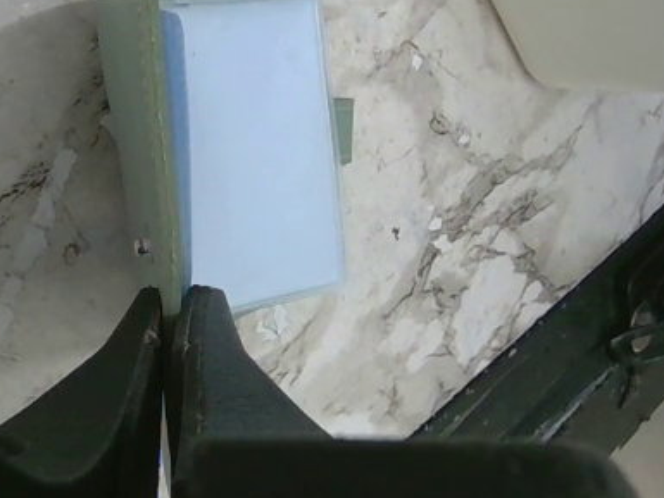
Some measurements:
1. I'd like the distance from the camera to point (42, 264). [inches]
approx. 7.7in
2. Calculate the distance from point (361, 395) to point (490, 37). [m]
approx. 0.158m
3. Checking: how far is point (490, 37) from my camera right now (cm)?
approx. 32.3cm
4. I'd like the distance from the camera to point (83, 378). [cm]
approx. 9.3cm
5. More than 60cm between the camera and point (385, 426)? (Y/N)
N
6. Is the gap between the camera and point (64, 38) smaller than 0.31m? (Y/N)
Y
